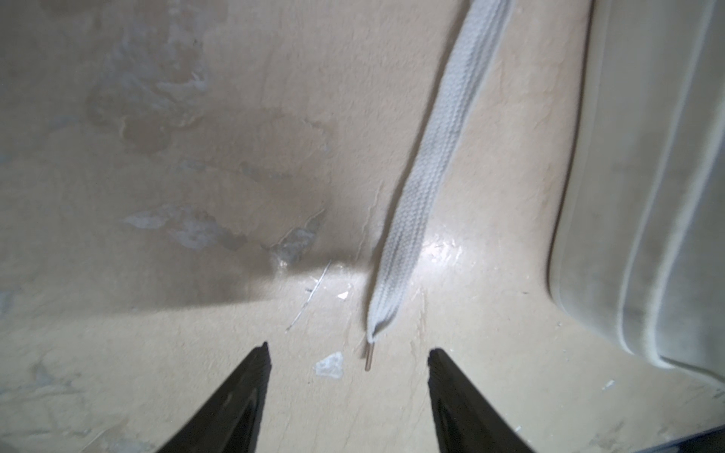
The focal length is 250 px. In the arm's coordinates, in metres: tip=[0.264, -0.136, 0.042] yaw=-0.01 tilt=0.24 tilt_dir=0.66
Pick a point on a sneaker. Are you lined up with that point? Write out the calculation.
Sneaker: pixel (647, 196)
Spot straight below the gripper: (332, 309)
Gap right in the picture: about 0.115 m
Gap up in the picture: about 0.055 m
Picture right, in the arm's axes = (cos(yaw), sin(yaw)) = (cos(-0.01), sin(-0.01)) = (1.000, -0.010)
Picture up, in the arm's axes = (-sin(yaw), cos(yaw)) = (0.010, 1.000)
Move = gap right * picture right + gap up * picture up = 0.115 * (1.000, -0.010) + 0.055 * (0.010, 1.000) = (0.116, 0.054) m
Target = tip + move = (0.264, -0.136) + (0.116, 0.054) = (0.380, -0.082) m
Length of the move = sqrt(0.116^2 + 0.054^2) = 0.128 m
Lined up (within 0.02 m)? 0.128 >= 0.02, so no
